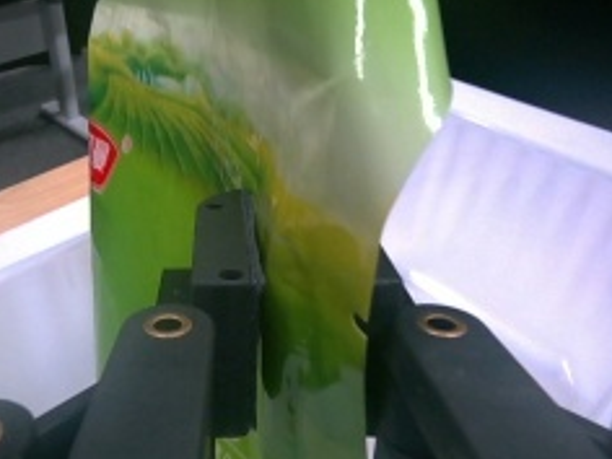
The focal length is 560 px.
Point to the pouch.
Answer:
[270, 206]

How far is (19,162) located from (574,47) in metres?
1.40

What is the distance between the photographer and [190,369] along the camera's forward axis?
0.07 metres

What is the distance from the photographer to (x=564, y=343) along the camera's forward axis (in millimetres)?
294

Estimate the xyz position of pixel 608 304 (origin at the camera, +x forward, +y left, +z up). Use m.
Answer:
(0.252, -0.126, -0.032)

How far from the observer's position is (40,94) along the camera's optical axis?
192.2cm

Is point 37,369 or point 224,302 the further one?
point 37,369

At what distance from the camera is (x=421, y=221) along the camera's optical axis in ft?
0.99

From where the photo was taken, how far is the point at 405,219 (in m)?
0.31

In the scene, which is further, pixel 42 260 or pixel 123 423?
pixel 42 260

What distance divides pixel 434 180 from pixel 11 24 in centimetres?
158.1

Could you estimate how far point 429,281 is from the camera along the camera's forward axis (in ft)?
1.04

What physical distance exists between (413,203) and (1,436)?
0.26m

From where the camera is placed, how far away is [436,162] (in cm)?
28.8

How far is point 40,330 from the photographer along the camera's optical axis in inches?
9.99

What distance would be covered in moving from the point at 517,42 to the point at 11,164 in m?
1.33

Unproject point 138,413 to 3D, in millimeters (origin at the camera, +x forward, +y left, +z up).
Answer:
(58, 18, -20)

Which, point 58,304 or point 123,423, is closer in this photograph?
point 123,423
